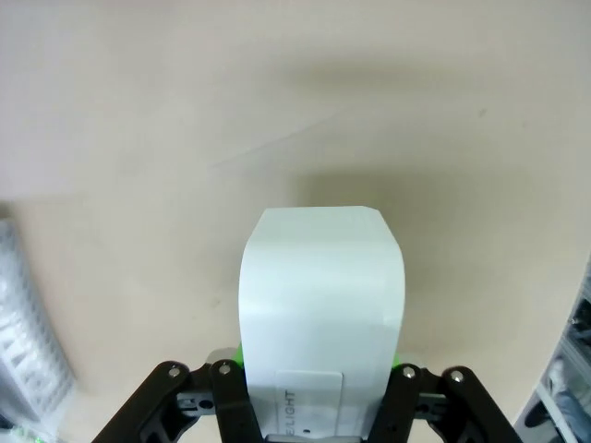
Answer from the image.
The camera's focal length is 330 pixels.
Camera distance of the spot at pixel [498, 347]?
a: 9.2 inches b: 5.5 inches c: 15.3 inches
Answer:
a
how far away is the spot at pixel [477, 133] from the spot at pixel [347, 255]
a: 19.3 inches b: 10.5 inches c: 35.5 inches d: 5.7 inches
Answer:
d
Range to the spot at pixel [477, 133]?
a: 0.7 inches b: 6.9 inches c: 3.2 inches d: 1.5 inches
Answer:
b
